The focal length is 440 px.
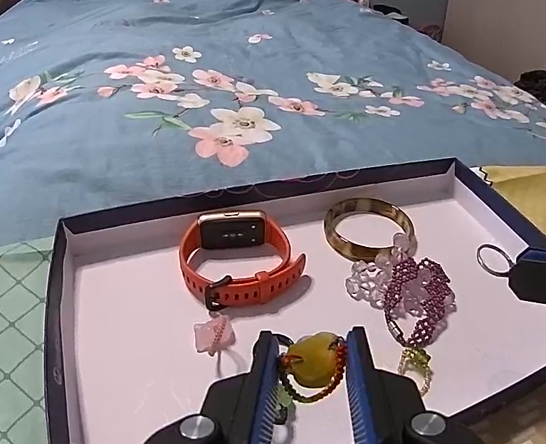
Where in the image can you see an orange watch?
(243, 262)

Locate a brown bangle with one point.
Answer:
[367,227]

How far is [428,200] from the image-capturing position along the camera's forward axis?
334 millimetres

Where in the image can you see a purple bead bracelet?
(416, 291)

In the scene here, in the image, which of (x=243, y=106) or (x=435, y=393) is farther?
(x=243, y=106)

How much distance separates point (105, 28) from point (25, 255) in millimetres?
889

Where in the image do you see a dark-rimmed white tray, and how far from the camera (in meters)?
[70,314], 0.228 meters

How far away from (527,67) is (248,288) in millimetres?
2192

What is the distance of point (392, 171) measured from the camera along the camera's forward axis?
320 mm

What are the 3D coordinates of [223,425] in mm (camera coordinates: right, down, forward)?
(-11, 42, 84)

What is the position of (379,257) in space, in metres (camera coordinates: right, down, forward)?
(0.063, 0.021, 0.255)

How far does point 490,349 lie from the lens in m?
0.218

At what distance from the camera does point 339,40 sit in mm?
1112

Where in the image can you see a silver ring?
(492, 259)

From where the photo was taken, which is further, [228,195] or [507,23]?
[507,23]

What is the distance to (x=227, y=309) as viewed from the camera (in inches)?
9.48

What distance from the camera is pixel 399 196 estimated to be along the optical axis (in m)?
0.326

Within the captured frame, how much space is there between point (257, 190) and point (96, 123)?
335 mm

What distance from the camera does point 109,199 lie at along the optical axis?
0.441 meters

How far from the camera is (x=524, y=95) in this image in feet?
2.826

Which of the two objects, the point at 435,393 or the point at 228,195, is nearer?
the point at 435,393

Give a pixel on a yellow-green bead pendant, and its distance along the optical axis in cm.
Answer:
[312, 369], 11.9 cm
